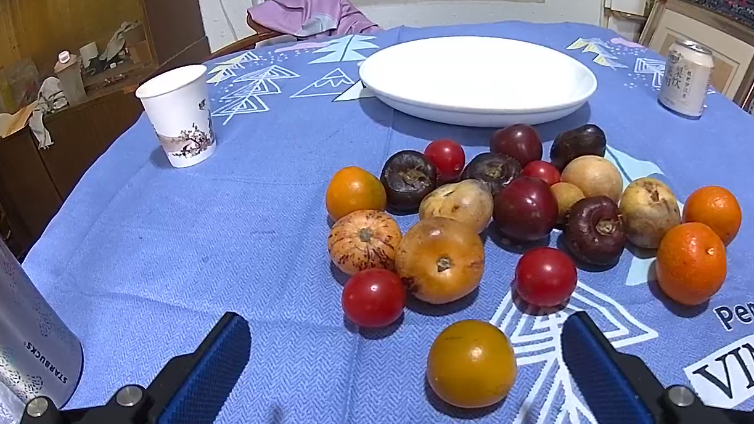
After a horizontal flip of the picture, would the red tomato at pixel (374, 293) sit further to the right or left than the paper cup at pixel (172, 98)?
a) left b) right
a
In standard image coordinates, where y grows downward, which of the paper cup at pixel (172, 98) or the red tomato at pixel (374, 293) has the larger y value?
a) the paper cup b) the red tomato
b
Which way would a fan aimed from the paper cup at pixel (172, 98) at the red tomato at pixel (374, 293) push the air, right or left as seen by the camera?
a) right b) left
a
